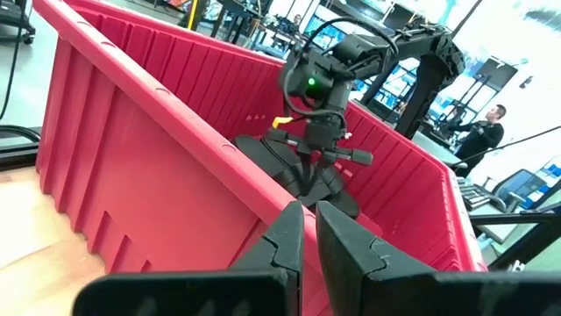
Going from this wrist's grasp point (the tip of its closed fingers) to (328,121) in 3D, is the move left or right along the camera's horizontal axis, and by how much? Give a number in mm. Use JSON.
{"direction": "right", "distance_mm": 63}

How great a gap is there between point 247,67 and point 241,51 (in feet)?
0.123

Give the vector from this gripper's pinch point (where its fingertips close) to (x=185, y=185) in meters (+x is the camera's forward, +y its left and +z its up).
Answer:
(0.083, 0.076, 0.002)

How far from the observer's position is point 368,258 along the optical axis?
0.063 metres

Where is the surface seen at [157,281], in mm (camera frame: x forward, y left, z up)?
(35, 15, -15)

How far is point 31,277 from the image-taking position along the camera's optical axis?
238mm

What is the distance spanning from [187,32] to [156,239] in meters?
0.287

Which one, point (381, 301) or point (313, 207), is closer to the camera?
point (381, 301)

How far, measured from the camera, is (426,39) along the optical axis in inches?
20.29

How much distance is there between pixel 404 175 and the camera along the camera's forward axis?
2.055 ft

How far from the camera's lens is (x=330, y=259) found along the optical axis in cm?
8.3

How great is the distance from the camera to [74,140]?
0.247 meters

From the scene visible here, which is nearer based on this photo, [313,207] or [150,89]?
[150,89]

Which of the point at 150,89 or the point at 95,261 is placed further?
the point at 95,261

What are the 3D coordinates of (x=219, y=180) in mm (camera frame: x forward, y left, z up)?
(176, 39, -12)

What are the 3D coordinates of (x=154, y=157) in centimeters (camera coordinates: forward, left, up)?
(20.3, 9.2, 0.2)

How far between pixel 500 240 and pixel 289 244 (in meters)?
1.124

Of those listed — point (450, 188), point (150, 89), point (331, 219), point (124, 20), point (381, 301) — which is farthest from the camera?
point (450, 188)

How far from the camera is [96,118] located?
0.230 m

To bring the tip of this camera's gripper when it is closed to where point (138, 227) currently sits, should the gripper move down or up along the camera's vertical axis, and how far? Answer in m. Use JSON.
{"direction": "down", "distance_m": 0.035}

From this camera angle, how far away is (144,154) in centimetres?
20.8

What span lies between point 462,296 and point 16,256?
0.335 metres

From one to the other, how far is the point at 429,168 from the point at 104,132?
1.894 feet

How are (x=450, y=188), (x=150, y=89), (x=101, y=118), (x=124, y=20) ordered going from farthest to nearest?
(x=450, y=188), (x=124, y=20), (x=101, y=118), (x=150, y=89)

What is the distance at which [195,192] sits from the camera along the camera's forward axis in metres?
0.189

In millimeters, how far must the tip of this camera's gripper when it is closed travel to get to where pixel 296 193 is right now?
414

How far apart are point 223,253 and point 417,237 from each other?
29.4 centimetres
